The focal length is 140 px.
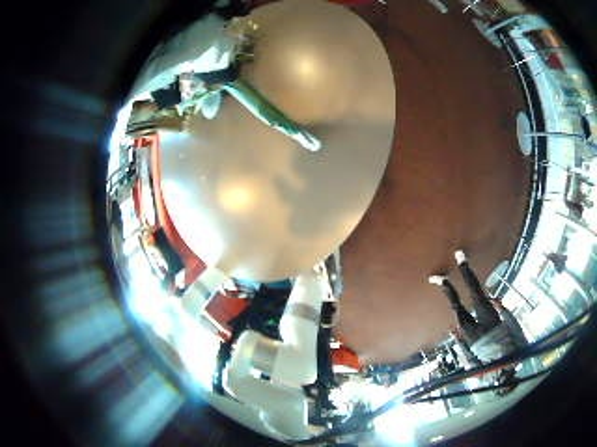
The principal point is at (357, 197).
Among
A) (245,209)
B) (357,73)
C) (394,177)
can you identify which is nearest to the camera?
(357,73)

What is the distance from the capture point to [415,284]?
1368 mm

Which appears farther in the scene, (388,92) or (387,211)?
(387,211)

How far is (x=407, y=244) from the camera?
1.222m

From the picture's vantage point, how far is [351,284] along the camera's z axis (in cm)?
129.3

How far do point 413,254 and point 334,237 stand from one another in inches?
48.48

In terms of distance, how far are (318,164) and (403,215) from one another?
3.374 feet

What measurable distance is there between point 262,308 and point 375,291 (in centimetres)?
129.8

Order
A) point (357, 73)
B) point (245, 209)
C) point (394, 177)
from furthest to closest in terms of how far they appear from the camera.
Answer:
1. point (394, 177)
2. point (245, 209)
3. point (357, 73)

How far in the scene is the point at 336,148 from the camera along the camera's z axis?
0.790ft

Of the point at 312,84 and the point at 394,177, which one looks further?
the point at 394,177

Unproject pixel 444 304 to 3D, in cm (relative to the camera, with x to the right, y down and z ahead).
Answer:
(131.4, 164.2, 155.8)

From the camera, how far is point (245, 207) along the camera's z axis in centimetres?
25.8

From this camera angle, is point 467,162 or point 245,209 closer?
point 245,209

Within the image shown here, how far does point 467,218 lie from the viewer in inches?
47.84

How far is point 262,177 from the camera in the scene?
0.806 feet

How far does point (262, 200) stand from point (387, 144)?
274mm

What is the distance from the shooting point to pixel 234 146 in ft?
0.739

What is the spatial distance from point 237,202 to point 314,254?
213mm

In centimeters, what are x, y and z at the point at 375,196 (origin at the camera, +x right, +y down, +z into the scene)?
(13.6, -0.2, 108.7)

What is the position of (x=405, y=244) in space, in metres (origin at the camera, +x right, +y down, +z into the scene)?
(0.438, 0.447, 1.221)

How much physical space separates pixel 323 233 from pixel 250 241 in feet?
0.629

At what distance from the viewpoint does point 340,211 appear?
0.270 metres
